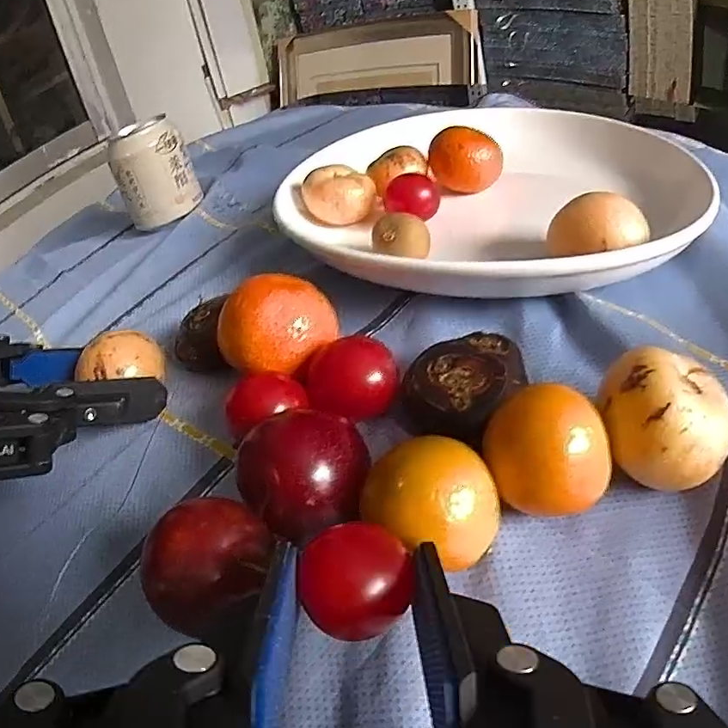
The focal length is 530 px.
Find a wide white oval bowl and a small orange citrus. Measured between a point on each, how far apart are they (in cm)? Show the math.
Wide white oval bowl: pixel (559, 156), depth: about 31.8 cm
Small orange citrus: pixel (430, 489), depth: about 13.2 cm
Difference in the image plane: about 24.4 cm
Depth difference = 31.8 - 13.2 = 18.6 cm
Distance = sqrt(difference in the image plane^2 + depth difference^2) = sqrt(24.4^2 + 18.6^2) = 30.7 cm
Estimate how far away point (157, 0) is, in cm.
104.5
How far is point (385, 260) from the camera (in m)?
0.207
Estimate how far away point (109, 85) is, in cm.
113.1
